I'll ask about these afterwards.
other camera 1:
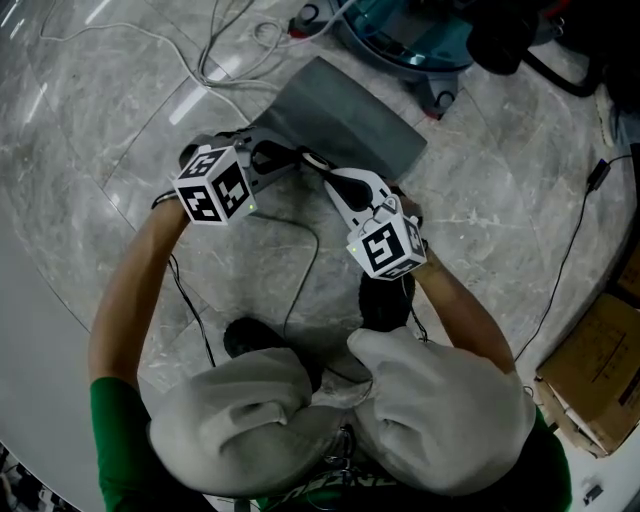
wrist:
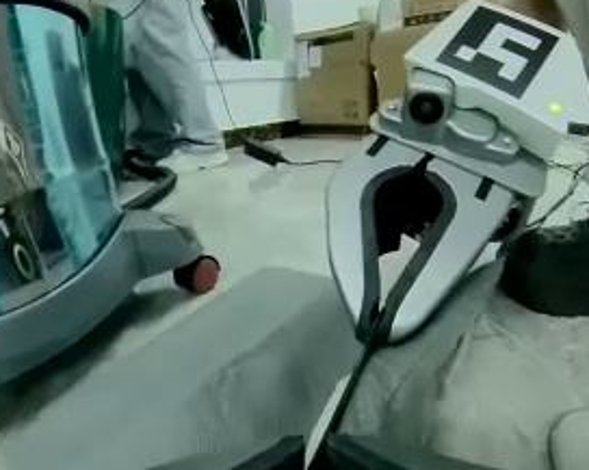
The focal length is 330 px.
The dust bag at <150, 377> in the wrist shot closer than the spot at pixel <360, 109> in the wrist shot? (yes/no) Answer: Yes.
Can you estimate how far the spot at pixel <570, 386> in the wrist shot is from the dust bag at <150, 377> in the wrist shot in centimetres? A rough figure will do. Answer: 35cm.
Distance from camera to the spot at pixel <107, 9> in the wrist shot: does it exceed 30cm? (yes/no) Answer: Yes.
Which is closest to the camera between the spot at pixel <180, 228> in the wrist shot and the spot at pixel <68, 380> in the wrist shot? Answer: The spot at pixel <68, 380> in the wrist shot.
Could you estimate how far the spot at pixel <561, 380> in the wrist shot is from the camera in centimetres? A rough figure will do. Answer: 21cm.
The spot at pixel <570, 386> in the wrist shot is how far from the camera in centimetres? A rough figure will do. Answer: 20cm.
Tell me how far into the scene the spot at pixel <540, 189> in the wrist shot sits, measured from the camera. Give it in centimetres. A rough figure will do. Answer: 15cm.
